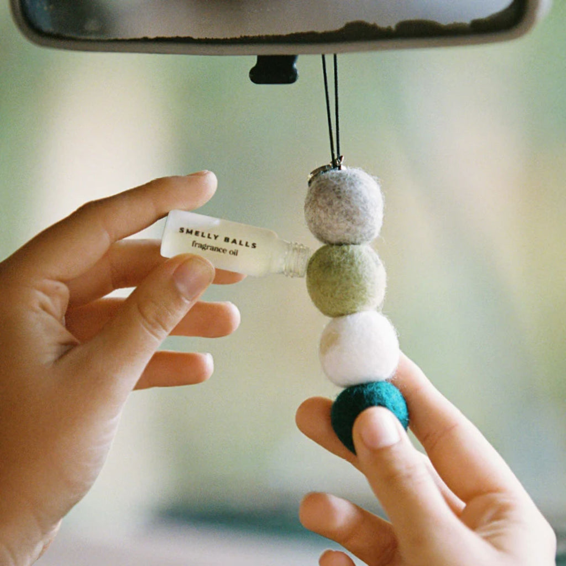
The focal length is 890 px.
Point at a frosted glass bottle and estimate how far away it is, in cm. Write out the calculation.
Location: (232, 245)
Endpoints: (164, 229), (307, 262)
Apparent size = √((307 − 164)² + (262 − 229)²) = 147 px
Actual size ≈ 5.0 cm
Distance from the camera = focal length × actual size ÷ apparent size = 890 × 5.0 ÷ 147 = 30.3 cm
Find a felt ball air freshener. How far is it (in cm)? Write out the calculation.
Location: (350, 287)
Endpoints: (324, 57), (352, 451)
Apparent size = √((352 − 324)² + (451 − 57)²) = 395 px
Actual size ≈ 12.8 cm
Distance from the camera = focal length × actual size ÷ apparent size = 890 × 12.8 ÷ 395 = 28.8 cm
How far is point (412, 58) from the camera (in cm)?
43.1
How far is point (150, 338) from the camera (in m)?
0.293
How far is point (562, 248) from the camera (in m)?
0.437
